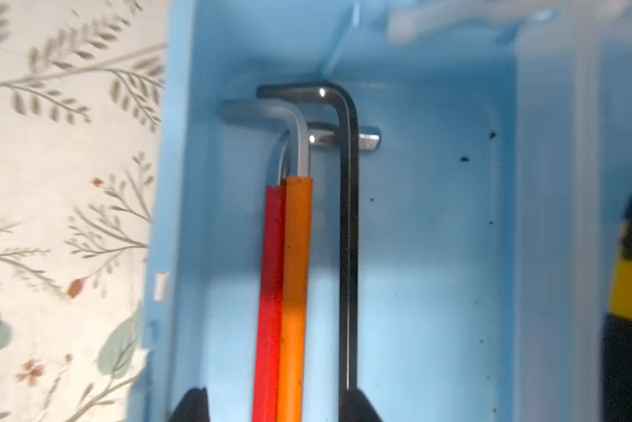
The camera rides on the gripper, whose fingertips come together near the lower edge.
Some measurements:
Ignoring left-right and up-down, how far ahead of the fingers along the gripper's axis is the black key @ [349, 250]?

7.8 cm.

Which direction, left or right, aligns the end effector with the black key @ [349, 250]?

Right.

Compute the distance along the gripper's forward axis from the finger tips to the hex keys @ [293, 279].

6.5 cm.

what sideways move puts the gripper in line with the hex keys @ [293, 279]?

0.9 cm right.

